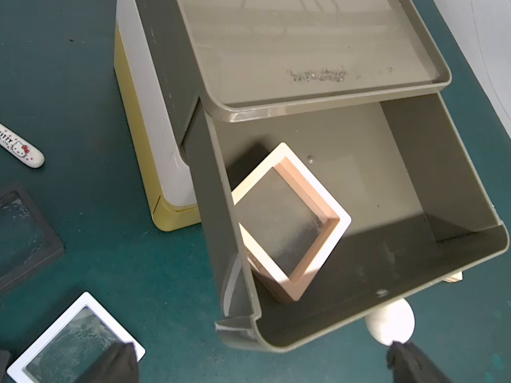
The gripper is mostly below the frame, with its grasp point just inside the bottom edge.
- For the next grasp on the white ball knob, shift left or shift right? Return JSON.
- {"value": "right"}
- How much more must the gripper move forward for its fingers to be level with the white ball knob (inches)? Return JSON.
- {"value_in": 3}
